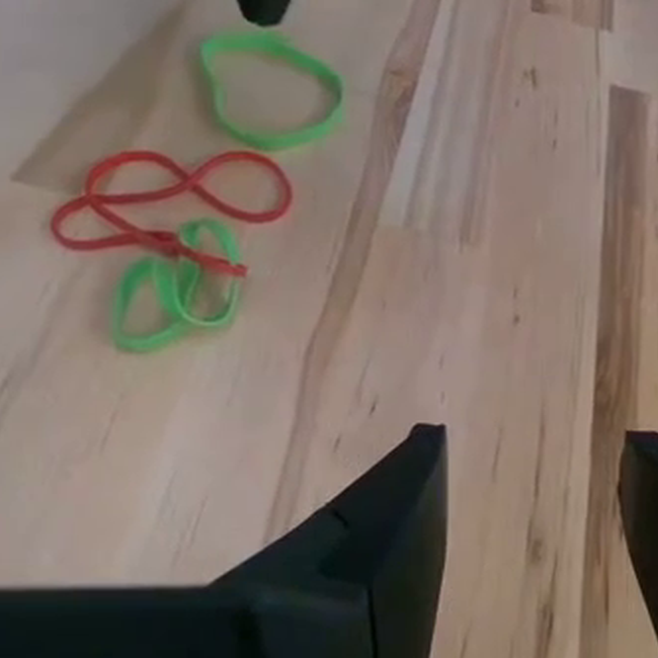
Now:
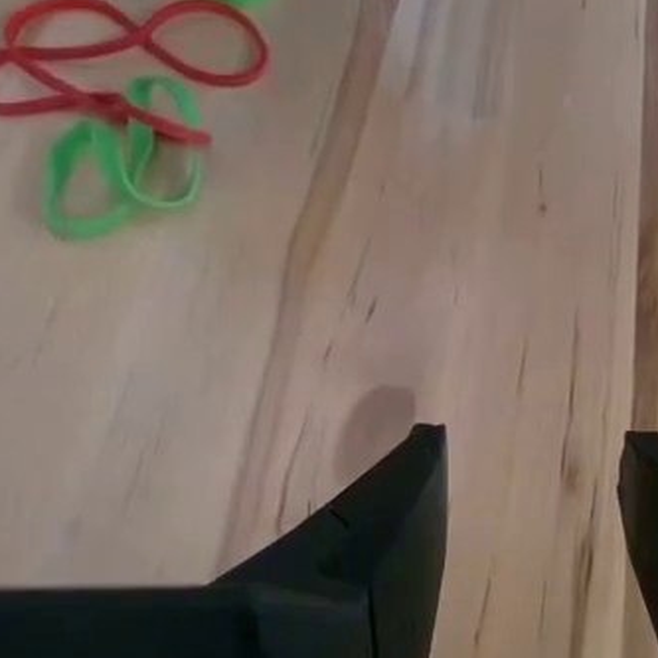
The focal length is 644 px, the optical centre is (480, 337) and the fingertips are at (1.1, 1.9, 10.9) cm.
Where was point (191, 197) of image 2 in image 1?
[228, 316]
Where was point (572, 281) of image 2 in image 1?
[539, 382]
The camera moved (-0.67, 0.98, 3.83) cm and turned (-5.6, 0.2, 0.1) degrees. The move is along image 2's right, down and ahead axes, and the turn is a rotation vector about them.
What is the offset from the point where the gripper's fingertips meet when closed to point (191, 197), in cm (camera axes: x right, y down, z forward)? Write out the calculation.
Same point in image 1: (228, 316)
Lens distortion: small
Corrected for the turn = (228, 316) rotated by (5.6, -0.2, -0.1) degrees = (223, 253)
Shift in y = 253 - 197 = 56 px
Pixels from centre = 253 - 337 = -84 px
Depth = (focal length × move down - pixels from centre × move ahead) / shift = (644 × 0.98 - (-84) × 3.83) / 56 = (631.12 - (-321.72)) / 56 = 952.84 / 56 = 17.0 cm
Right of the camera = (x - centre x) × depth / focal length = (191 - 480) × 17.0 / 644 = -7.6 cm
Down from the camera = (y - centre y) × depth / focal length = (197 - 337) × 17.0 / 644 = -3.7 cm
Offset = (right, down, depth) - fingertips = (-7.6, -3.7, 17.0) - (1.1, 1.9, 10.9) = (-8.7, -5.6, 6.1) cm
Would the fingertips close on that exact spot? no
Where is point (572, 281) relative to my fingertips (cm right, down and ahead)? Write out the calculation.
Same point in image 1: (539, 382)
Lens distortion: small
Corrected for the turn = (539, 382) rotated by (5.6, -0.2, -0.1) degrees = (537, 319)
Shift in y = 319 - 281 = 38 px
Pixels from centre = 319 - 337 = -18 px
Depth = (focal length × move down - pixels from centre × move ahead) / shift = (644 × 0.98 - (-18) × 3.83) / 38 = (631.12 - (-68.94)) / 38 = 700.06 / 38 = 18.4 cm
Right of the camera = (x - centre x) × depth / focal length = (572 - 480) × 18.4 / 644 = 2.6 cm
Down from the camera = (y - centre y) × depth / focal length = (281 - 337) × 18.4 / 644 = -1.6 cm
Offset = (right, down, depth) - fingertips = (2.6, -1.6, 18.4) - (1.1, 1.9, 10.9) = (1.5, -3.5, 7.5) cm
Would the fingertips close on that exact spot? no
